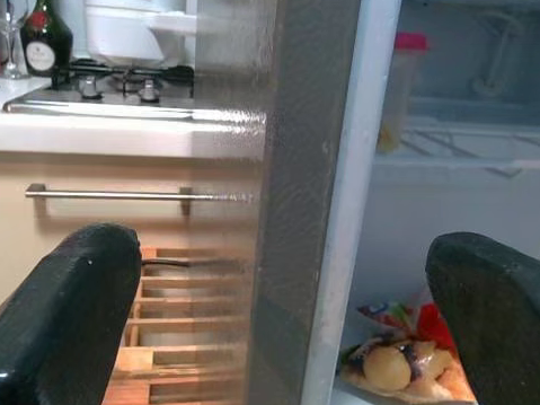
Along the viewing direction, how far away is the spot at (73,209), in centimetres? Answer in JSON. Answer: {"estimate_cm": 57.2}
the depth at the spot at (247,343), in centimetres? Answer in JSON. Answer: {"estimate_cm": 16.3}
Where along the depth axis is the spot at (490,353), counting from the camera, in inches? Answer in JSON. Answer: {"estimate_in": 3.1}
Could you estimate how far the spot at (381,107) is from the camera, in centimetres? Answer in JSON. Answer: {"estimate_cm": 13.8}
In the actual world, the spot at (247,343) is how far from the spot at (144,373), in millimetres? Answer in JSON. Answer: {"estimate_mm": 247}
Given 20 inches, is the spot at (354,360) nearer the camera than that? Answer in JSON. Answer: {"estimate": true}
